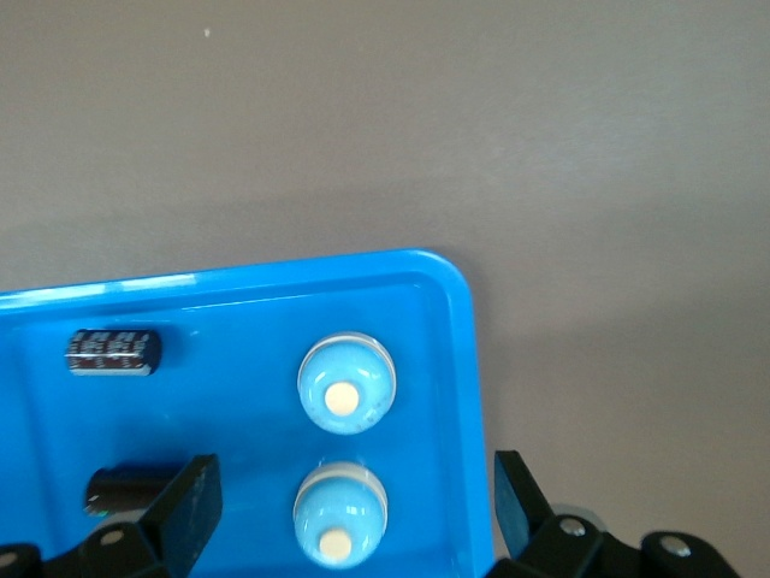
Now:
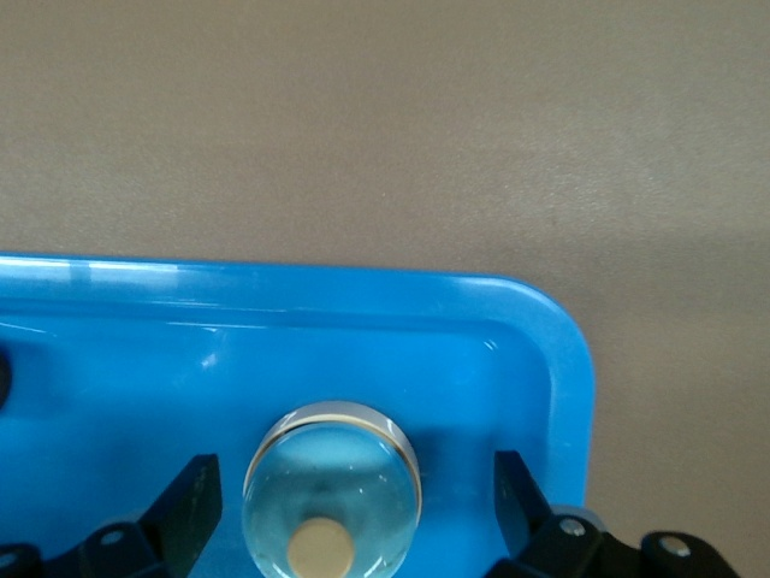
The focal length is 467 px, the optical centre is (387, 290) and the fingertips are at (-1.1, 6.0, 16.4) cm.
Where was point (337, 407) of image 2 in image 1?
[343, 333]
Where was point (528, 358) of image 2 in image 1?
[438, 291]
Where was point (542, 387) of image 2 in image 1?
[444, 306]
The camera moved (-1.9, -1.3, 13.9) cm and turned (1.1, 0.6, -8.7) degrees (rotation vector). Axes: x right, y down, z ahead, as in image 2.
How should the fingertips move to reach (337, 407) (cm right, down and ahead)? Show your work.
In image 1: (343, 333)
Lens distortion: small
With the camera's turn undone = (343, 333) rotated by (-1.1, -0.6, 8.7) degrees = (331, 335)
Parallax in y = 335 - 407 = -72 px
Pixels from centre = 335 - 290 = 45 px
Depth = (focal length * move down - pixels from centre * move ahead) / parallax = (467 * (-1.3) - 45 * 13.9) / (-72) = (-607.1 - 625.5) / (-72) = -1232.6 / (-72) = 17.1 cm
Right of the camera = (x - centre x) * depth / focal length = (337 - 387) * 17.1 / 467 = -1.8 cm
Down from the camera = (y - centre y) * depth / focal length = (407 - 290) * 17.1 / 467 = 4.3 cm
From the fingertips = (right, down, depth) - fingertips = (-1.8, 4.3, 17.1) - (-1.1, 6.0, 16.4) = (-0.7, -1.7, 0.7) cm
Between the fingers? maybe
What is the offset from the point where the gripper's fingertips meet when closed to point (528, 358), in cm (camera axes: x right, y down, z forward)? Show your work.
In image 1: (438, 291)
Lens distortion: small
With the camera's turn undone = (438, 291) rotated by (-1.1, -0.6, 8.7) degrees = (432, 307)
Parallax in x = 432 - 528 = -96 px
Pixels from centre = 432 - 387 = 45 px
Depth = (focal length * move right - pixels from centre * move ahead) / parallax = (467 * (-1.9) - 45 * 13.9) / (-96) = (-887.3 - 625.5) / (-96) = -1512.8 / (-96) = 15.8 cm
Right of the camera = (x - centre x) * depth / focal length = (528 - 387) * 15.8 / 467 = 4.8 cm
Down from the camera = (y - centre y) * depth / focal length = (358 - 290) * 15.8 / 467 = 2.3 cm
From the fingertips = (right, down, depth) - fingertips = (4.8, 2.3, 15.8) - (-1.1, 6.0, 16.4) = (5.9, -3.7, -0.6) cm
Between the fingers? no
